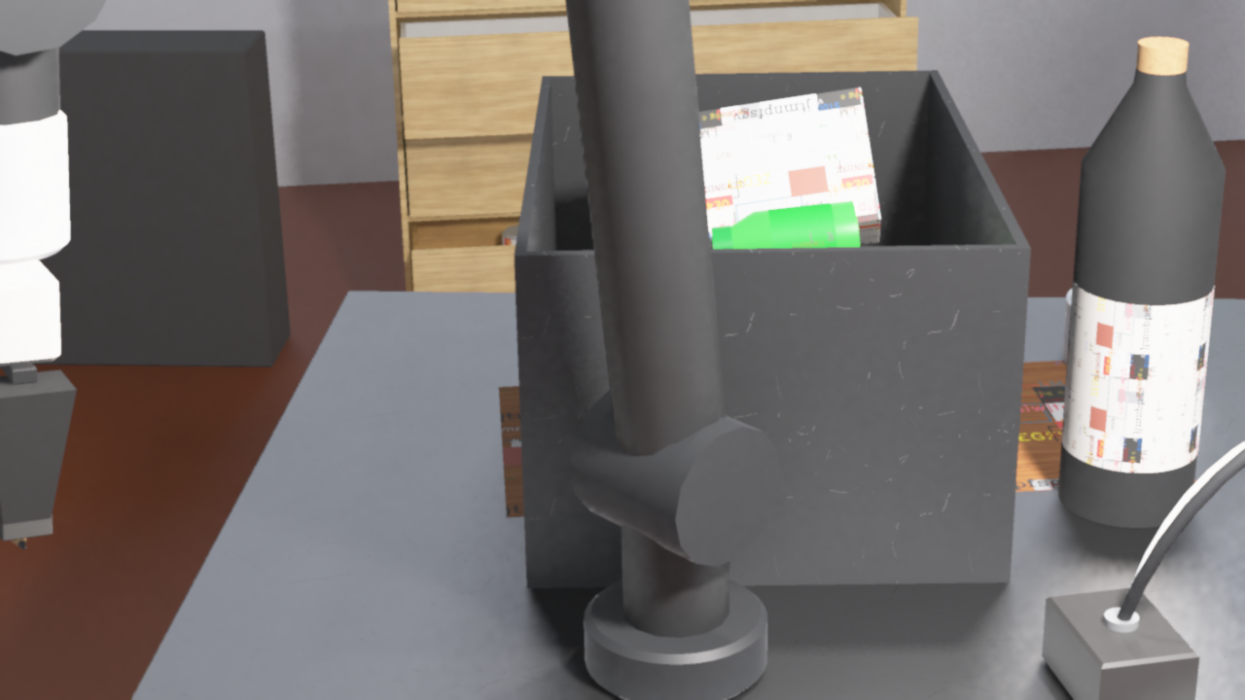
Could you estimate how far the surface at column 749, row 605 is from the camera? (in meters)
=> 1.19
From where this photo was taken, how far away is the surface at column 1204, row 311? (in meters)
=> 1.31
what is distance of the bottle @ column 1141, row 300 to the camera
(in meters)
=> 1.29
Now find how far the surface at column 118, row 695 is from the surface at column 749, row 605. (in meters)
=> 1.61
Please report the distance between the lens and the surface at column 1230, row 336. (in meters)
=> 1.65
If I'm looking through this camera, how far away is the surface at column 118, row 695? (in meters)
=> 2.61
